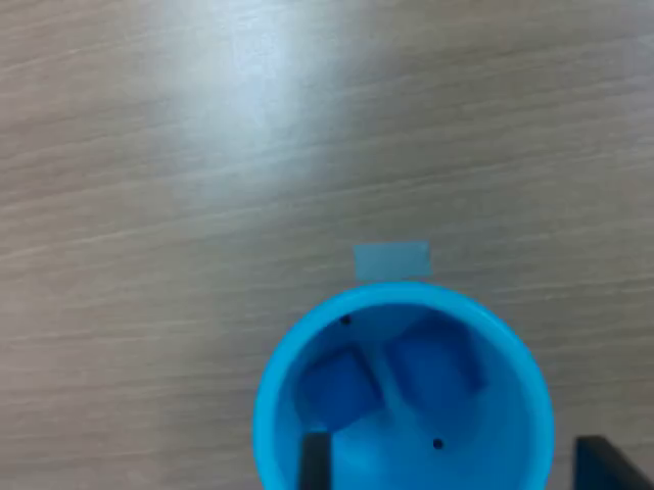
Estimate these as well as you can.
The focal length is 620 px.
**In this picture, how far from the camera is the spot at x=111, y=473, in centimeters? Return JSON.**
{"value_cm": 29}

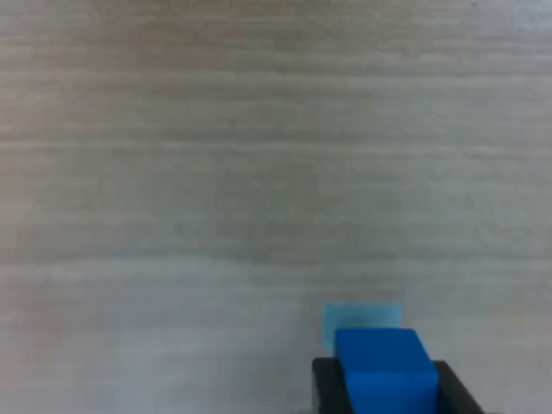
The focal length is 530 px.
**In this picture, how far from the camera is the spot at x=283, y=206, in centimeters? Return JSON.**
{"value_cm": 17}

